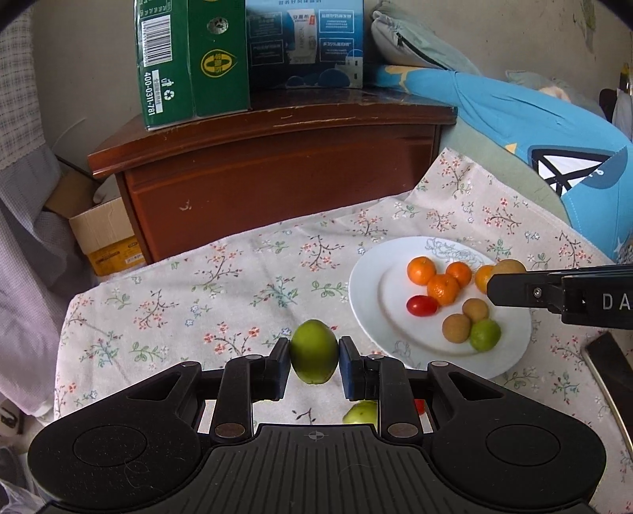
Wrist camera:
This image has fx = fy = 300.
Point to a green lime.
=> (484,334)
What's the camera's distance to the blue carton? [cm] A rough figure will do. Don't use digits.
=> forty-three centimetres
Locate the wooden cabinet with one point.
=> (277,166)
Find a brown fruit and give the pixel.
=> (508,267)
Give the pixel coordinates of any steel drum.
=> not found
